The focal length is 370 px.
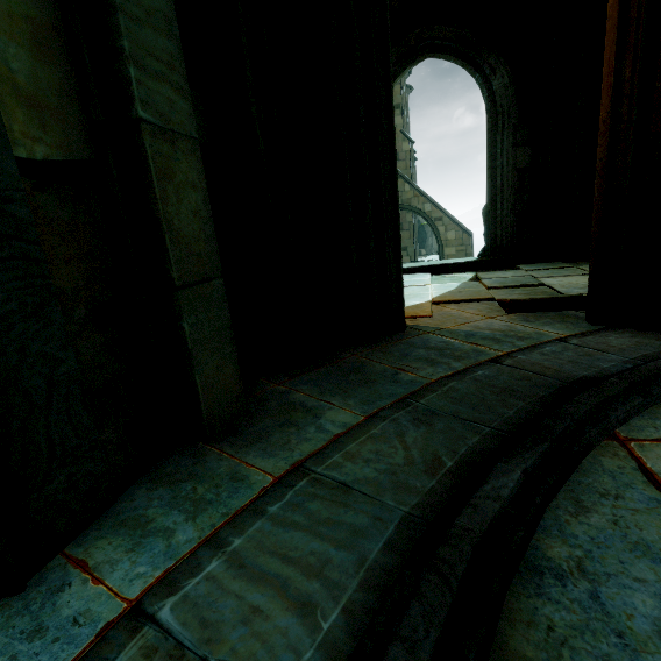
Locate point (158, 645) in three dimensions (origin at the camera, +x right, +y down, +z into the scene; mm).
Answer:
(-504, 922, 1065)

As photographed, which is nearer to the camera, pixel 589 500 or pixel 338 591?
pixel 338 591

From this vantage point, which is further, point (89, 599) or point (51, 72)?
point (51, 72)

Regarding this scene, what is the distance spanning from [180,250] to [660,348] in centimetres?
341

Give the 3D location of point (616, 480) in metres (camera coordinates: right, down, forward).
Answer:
(1.23, 0.65, 1.64)

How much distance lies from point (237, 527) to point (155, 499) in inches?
19.5

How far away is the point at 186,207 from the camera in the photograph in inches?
80.9

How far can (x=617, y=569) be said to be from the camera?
48.7 inches

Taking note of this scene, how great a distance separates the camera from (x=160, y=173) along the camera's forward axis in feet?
6.09

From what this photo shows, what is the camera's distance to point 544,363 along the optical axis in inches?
110

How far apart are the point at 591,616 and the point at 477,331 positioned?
2.86 metres

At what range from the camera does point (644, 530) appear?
138 centimetres

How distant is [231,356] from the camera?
96.2 inches

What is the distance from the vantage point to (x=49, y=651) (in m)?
1.08

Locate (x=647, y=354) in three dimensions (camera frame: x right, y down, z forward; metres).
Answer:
(2.29, 0.17, 2.76)

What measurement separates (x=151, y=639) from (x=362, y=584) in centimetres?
65

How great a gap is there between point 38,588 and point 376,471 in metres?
1.36

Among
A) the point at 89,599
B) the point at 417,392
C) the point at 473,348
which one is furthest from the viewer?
the point at 473,348

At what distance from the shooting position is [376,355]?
11.0 feet

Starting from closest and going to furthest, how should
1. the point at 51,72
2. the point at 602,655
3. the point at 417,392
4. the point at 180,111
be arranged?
the point at 602,655
the point at 51,72
the point at 180,111
the point at 417,392

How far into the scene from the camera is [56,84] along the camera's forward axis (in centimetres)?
154

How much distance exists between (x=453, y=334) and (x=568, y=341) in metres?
0.95

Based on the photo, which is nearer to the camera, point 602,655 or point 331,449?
point 602,655
